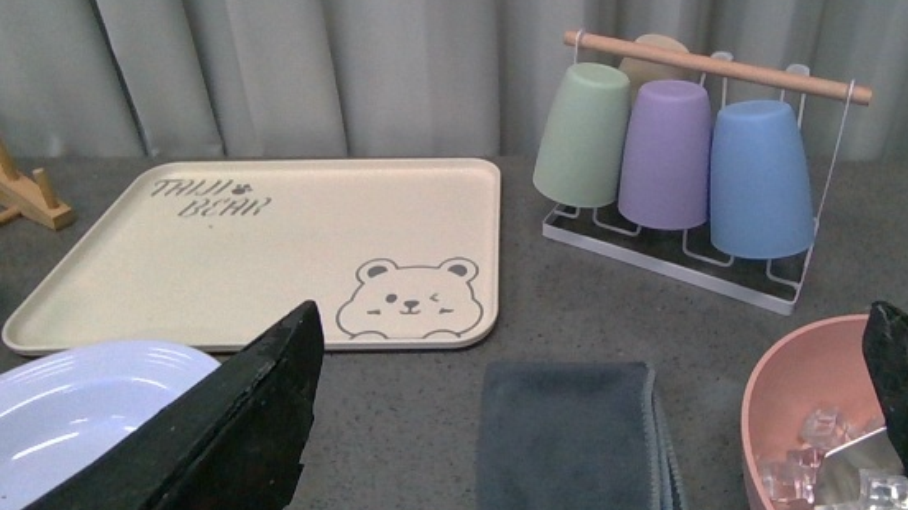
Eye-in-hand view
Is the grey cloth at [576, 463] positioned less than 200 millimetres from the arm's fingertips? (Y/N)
N
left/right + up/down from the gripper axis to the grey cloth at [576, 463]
right 22 millimetres and down 290 millimetres
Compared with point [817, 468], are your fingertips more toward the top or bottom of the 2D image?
top
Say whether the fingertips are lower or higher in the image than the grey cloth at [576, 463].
higher
